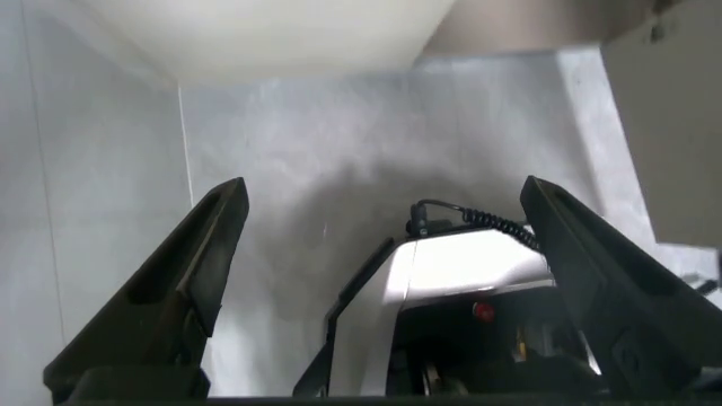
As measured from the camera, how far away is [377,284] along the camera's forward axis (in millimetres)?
528

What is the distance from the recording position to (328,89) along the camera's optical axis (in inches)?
30.12

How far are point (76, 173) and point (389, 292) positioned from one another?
408mm

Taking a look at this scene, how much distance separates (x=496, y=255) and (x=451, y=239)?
75mm

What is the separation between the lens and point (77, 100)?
406mm

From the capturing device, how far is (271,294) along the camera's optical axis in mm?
767

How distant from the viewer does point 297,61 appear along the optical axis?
0.565 metres

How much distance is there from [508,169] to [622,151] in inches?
11.26

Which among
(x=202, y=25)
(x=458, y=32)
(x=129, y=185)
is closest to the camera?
(x=202, y=25)

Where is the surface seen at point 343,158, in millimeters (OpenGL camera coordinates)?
(-34, 104, -774)

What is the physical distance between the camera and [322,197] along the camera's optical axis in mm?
772

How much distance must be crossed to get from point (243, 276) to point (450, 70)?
0.624 meters

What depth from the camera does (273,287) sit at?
767 millimetres

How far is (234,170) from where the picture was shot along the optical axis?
29.32 inches

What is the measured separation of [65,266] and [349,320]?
0.339 metres

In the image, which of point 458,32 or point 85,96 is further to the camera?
point 458,32

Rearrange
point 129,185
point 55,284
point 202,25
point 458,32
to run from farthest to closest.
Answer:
point 458,32, point 129,185, point 202,25, point 55,284

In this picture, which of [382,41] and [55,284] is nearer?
[55,284]

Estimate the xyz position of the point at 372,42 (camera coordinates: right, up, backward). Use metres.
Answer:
(0.019, 0.241, -0.533)

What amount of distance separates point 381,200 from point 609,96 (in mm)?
590

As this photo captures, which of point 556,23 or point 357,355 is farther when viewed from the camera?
point 556,23

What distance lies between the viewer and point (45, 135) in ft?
1.155

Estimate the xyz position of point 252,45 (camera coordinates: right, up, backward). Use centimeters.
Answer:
(-14.3, 21.7, -48.9)
